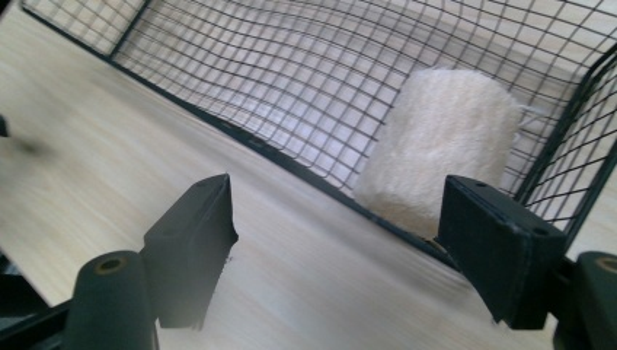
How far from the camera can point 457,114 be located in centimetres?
14.6

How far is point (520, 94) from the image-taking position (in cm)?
19.6

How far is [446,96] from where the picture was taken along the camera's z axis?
0.150 metres

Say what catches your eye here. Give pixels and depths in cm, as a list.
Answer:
- fuzzy roll [443, 162]: 14.0 cm

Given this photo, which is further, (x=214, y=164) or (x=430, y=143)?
(x=214, y=164)

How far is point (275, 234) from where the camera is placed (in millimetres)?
222

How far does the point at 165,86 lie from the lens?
0.937 ft

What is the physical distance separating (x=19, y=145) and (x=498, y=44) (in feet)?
1.456

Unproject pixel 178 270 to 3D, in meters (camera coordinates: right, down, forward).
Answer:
(-0.028, 0.020, 0.067)

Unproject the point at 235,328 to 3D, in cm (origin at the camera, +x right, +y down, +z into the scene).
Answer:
(-5.0, 10.5, 21.5)

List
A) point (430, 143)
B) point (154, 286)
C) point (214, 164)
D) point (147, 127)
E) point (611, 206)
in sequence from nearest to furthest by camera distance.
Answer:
point (154, 286) → point (430, 143) → point (611, 206) → point (214, 164) → point (147, 127)

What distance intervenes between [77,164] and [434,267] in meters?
0.318

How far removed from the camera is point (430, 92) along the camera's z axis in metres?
0.154

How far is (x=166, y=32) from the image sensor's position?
30.0cm

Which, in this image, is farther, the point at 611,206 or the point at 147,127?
the point at 147,127

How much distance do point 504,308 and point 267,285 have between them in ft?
0.549

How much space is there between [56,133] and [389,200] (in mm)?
341

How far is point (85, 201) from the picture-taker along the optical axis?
0.281 meters
